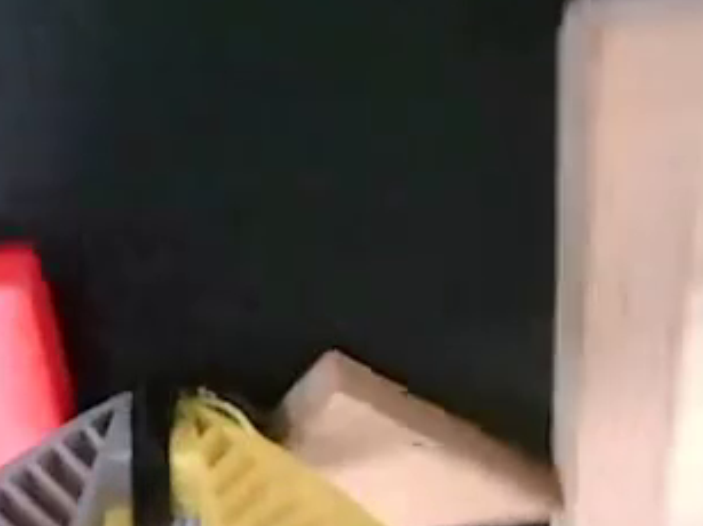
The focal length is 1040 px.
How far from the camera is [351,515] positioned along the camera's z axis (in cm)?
10.4

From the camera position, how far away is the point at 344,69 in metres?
0.097

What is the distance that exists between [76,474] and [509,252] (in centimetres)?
5.1

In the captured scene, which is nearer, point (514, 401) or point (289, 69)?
point (289, 69)

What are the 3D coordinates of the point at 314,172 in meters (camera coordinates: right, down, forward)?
(-0.004, -0.009, 0.103)

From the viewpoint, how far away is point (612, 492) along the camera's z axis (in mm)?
127

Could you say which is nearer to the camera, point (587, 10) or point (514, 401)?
point (587, 10)

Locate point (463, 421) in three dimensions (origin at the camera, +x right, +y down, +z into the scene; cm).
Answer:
(1.3, 1.9, 12.4)

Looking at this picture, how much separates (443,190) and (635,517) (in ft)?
0.167

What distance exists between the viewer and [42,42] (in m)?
0.093

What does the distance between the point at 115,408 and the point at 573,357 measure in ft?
0.165

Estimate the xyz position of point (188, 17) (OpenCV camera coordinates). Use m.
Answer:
(-0.015, -0.022, 0.093)

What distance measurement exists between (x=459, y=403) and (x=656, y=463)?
0.023 m

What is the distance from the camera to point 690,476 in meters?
0.127

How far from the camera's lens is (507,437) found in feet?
0.420

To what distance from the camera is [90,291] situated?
0.108 metres

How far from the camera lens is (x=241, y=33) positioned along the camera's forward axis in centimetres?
9.5

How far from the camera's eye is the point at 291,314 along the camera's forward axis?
0.373ft
